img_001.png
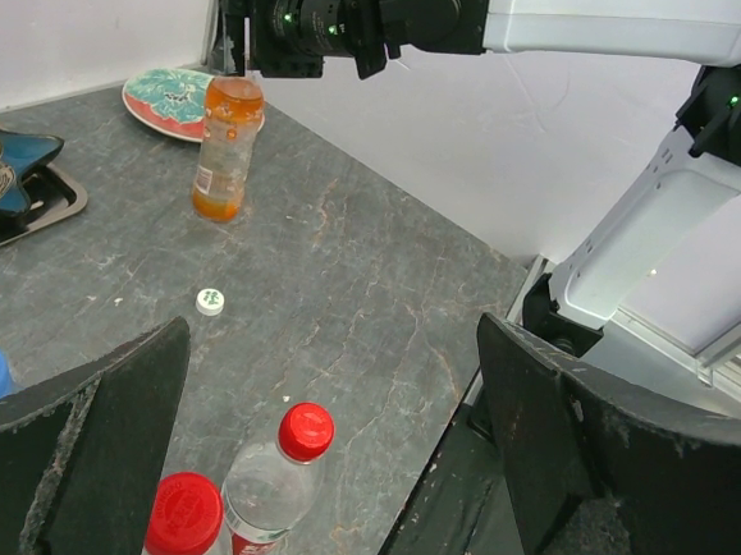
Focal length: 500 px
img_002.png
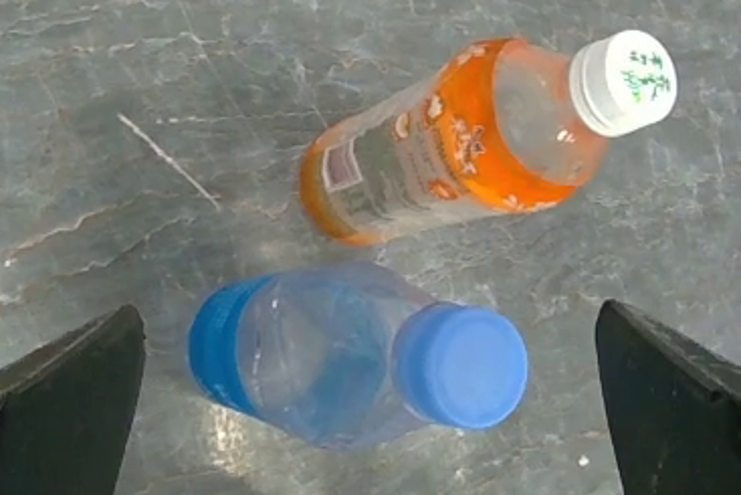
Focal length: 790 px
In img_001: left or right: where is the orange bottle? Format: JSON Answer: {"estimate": "left"}
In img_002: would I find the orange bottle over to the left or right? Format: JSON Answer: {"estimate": "right"}
